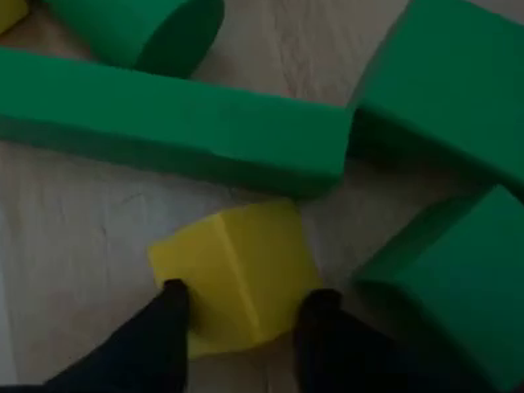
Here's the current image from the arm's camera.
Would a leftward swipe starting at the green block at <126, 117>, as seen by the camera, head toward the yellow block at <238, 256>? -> no
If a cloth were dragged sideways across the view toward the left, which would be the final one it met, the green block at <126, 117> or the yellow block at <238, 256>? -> the green block
